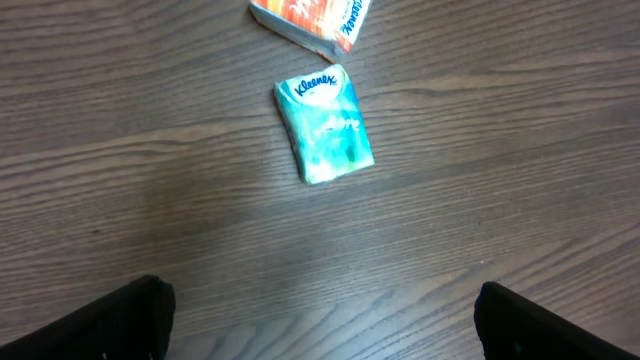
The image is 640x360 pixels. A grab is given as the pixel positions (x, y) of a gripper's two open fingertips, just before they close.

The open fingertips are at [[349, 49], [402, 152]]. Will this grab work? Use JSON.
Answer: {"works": false, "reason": "misses"}

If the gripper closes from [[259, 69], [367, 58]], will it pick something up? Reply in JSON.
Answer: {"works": false, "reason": "slips"}

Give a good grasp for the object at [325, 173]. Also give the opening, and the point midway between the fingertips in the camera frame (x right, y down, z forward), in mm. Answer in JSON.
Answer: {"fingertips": [[275, 141], [367, 112]], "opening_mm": 74, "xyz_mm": [0, -40, 243]}

